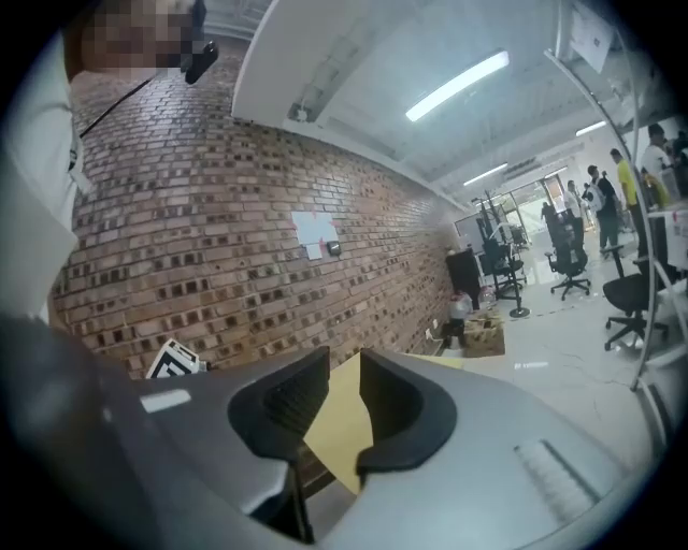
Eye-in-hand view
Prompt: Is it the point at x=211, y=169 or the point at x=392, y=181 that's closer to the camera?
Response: The point at x=211, y=169, I think.

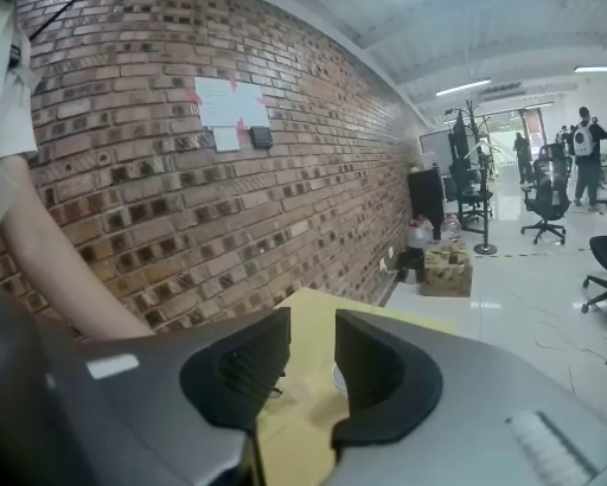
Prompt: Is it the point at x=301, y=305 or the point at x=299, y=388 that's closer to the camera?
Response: The point at x=299, y=388, I think.

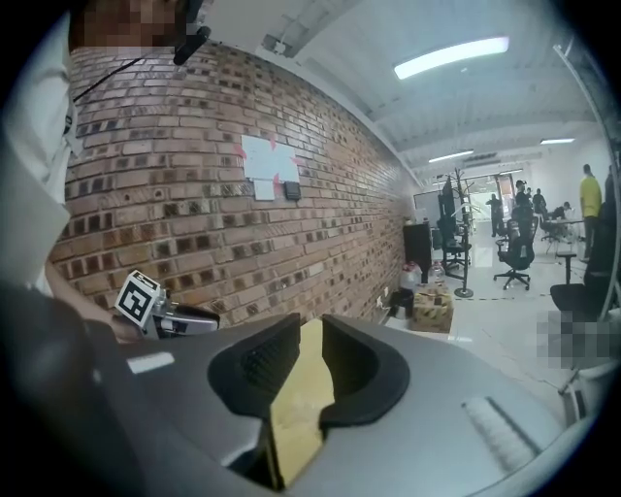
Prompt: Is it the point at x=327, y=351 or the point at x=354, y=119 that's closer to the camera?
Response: The point at x=327, y=351, I think.

